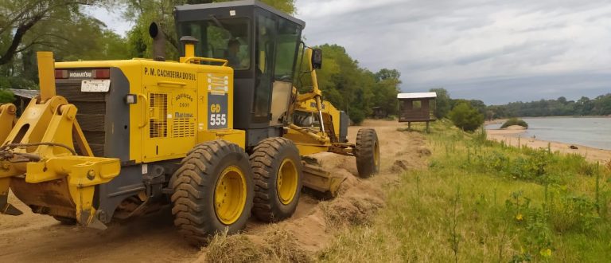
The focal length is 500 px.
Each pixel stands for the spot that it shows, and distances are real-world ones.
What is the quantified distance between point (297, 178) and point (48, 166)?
3412 mm

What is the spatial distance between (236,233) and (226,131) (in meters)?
1.54

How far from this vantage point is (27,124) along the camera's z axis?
4.75m

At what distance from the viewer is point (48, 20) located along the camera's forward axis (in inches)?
1051

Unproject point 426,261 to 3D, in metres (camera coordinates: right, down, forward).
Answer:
(1.19, 1.28, 4.96)

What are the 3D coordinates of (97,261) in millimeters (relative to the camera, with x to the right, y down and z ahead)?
(-2062, 1289, 4988)

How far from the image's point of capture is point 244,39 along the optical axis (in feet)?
22.7

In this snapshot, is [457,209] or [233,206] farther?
[457,209]

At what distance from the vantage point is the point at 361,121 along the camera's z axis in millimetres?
52438

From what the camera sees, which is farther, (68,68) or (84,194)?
(68,68)

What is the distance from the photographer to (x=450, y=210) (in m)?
7.22

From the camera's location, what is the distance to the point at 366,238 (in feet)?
18.0

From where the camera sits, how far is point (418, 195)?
26.6 feet

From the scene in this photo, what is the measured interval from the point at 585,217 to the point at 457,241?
7.76 feet

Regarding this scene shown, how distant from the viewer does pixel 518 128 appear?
7469cm

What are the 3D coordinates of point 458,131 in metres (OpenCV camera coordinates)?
(11.09, 0.03, 36.44)

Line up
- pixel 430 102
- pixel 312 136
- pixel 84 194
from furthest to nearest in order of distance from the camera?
pixel 430 102, pixel 312 136, pixel 84 194

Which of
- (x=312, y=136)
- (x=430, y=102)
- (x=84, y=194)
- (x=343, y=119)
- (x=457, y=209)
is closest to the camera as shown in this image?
(x=84, y=194)

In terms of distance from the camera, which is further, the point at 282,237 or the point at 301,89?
the point at 301,89

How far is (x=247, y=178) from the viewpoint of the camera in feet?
19.3

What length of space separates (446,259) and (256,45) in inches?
147

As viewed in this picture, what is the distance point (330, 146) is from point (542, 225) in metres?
5.02

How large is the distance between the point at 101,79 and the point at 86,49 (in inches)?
1026
